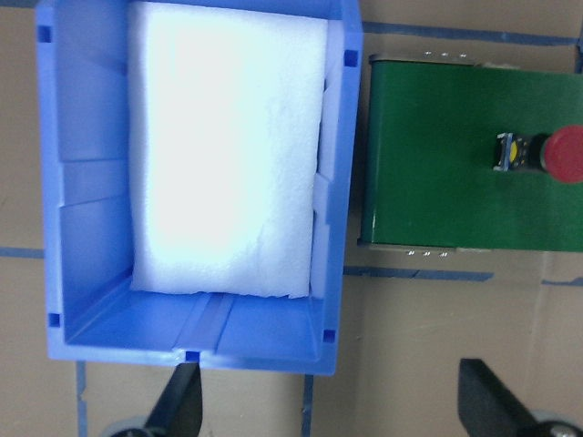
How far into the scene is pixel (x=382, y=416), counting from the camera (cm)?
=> Roughly 45.9 cm
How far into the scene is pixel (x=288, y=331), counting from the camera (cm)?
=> Roughly 34.1 cm
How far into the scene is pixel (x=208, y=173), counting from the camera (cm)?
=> Roughly 38.0 cm
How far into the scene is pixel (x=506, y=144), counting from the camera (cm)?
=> Roughly 33.3 cm
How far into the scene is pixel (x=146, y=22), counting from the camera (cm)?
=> Roughly 36.1 cm
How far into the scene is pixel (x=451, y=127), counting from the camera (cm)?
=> Roughly 34.1 cm
